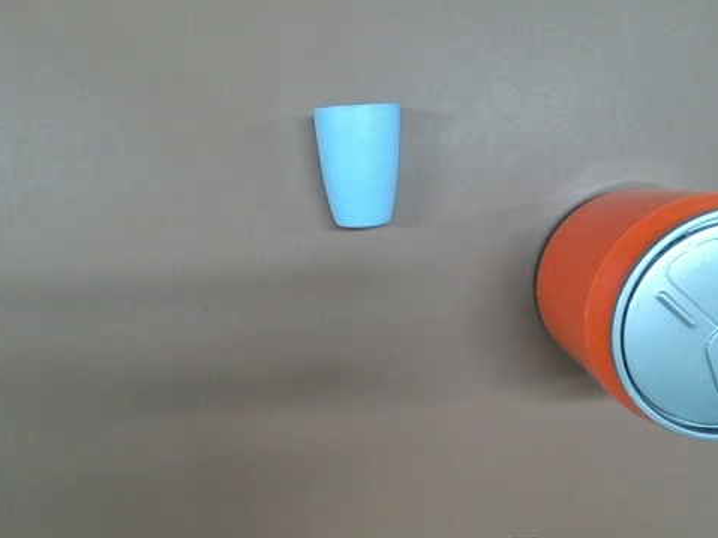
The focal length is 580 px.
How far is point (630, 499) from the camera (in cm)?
64.7
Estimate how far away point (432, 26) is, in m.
0.531
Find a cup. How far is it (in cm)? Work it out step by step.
Position in the image: (357, 137)
Opposite edges: (357, 105), (357, 228)
Span in the image = 228 − 105 = 123 px
Actual span ≈ 10.6 cm
Distance from the camera = focal length × actual span / span in the image = 580 × 10.6 / 123 = 50.0 cm
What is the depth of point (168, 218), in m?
0.589
